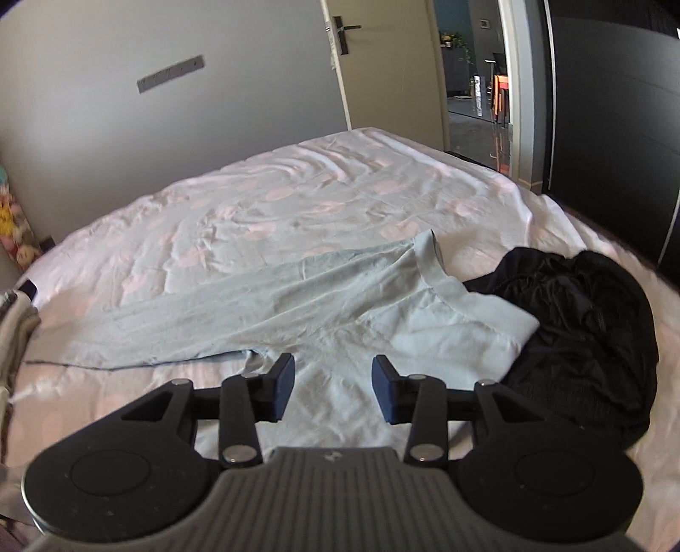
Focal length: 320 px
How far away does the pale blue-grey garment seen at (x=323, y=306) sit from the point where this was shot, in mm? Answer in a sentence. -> Relative to the camera, the pale blue-grey garment seen at (x=323, y=306) sits at a depth of 438 mm.
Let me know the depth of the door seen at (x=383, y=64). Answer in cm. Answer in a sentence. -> Looking through the camera, the door seen at (x=383, y=64) is about 159.5 cm away.
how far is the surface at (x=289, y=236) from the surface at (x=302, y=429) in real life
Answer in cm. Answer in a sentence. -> The distance from the surface at (x=302, y=429) to the surface at (x=289, y=236) is 38.2 cm.
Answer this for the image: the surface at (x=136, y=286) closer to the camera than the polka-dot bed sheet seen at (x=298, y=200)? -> yes
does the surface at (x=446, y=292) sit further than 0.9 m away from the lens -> no
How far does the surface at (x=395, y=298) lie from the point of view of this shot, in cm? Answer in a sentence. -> In camera coordinates, the surface at (x=395, y=298) has a depth of 41.6 cm.
